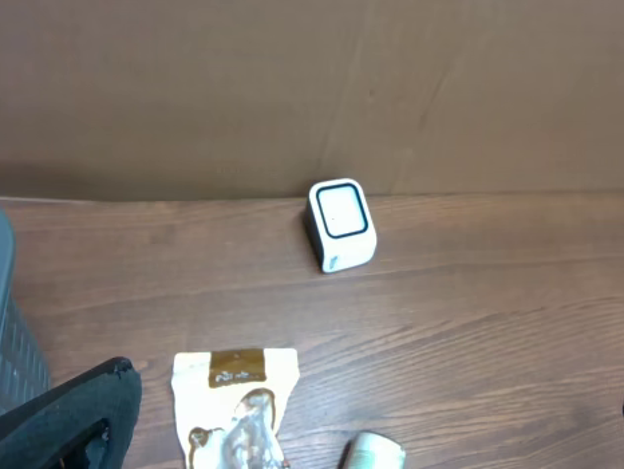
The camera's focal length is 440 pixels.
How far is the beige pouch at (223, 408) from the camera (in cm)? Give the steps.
True span ≈ 13.2 cm
Edge pixels: (176, 408), (285, 408)
Apparent span = 285 - 176 = 109 px
Distance = focal length * true span / apparent span = 440 * 13.2 / 109 = 53.3 cm
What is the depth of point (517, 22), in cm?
56.3
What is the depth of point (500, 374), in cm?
67.8
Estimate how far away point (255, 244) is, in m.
0.691
